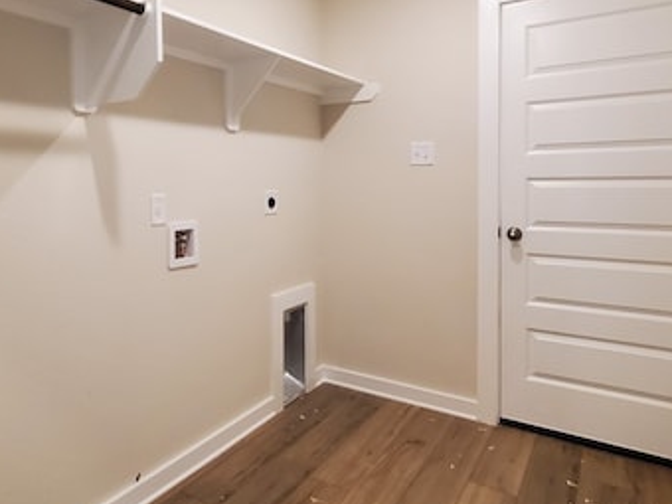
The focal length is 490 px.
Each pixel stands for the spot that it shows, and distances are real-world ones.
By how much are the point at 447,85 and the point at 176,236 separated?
1.59m

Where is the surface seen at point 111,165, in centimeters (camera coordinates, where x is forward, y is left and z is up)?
(158, 79, 30)

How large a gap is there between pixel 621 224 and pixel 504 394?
96 cm

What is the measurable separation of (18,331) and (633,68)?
258cm

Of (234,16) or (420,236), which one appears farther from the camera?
(420,236)

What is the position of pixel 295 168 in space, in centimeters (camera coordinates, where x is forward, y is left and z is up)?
(269, 24, 47)

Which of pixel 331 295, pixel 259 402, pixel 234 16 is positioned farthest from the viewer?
pixel 331 295

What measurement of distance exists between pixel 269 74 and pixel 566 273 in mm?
1627

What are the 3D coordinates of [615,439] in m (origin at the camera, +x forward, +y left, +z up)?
(2.59, -1.16, -0.78)

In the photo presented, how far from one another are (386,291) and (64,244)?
6.05 feet

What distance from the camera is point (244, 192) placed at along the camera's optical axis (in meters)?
2.28

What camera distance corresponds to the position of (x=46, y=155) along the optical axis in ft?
4.45

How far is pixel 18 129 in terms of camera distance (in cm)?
127

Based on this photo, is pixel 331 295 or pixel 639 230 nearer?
pixel 639 230

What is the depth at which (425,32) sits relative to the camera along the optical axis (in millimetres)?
2596

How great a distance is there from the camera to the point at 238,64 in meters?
2.06

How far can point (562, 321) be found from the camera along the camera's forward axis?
258cm

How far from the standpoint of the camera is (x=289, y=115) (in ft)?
8.53

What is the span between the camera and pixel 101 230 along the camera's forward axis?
5.16 ft

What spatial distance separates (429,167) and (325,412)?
1391 millimetres

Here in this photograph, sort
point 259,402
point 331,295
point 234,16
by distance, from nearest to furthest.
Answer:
point 234,16 < point 259,402 < point 331,295

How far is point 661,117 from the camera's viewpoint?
7.52ft

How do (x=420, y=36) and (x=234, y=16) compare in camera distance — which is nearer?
(x=234, y=16)
